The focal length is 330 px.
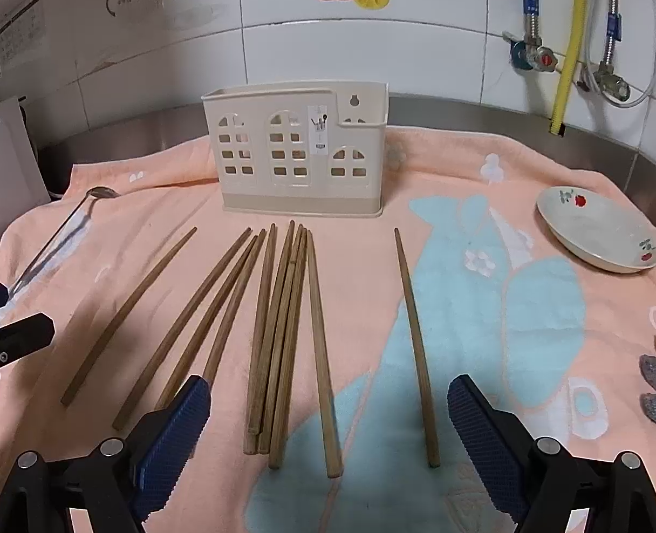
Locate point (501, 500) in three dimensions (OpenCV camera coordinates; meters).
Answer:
(0.045, 0.058, 0.060)

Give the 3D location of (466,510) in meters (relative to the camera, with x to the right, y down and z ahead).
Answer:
(0.077, 0.131, 0.133)

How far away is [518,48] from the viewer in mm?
322

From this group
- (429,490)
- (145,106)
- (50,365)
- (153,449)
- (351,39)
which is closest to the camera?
(153,449)

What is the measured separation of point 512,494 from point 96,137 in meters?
0.66

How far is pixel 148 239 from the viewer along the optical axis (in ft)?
1.14

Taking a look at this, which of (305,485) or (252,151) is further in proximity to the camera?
(252,151)

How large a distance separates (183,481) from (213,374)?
3.08 inches

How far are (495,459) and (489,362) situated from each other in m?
0.16

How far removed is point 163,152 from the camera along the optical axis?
1.503ft

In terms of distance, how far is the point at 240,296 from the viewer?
26.9cm

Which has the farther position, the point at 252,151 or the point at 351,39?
the point at 351,39

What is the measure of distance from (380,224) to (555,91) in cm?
35.3

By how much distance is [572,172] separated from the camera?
1.230 ft

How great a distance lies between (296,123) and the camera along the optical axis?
30.6 centimetres

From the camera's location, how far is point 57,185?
507 mm

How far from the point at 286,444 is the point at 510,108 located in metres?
0.49

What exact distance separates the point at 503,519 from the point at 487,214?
0.34 metres

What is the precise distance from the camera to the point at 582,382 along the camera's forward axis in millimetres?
185

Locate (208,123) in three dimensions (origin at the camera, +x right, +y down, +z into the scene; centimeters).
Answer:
(-12.9, -15.9, 32.4)

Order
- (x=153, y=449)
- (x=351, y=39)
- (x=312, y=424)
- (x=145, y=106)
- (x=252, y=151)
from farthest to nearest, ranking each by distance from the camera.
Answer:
1. (x=145, y=106)
2. (x=351, y=39)
3. (x=252, y=151)
4. (x=312, y=424)
5. (x=153, y=449)

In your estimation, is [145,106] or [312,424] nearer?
[312,424]

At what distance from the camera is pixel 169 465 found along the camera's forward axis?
0.07m
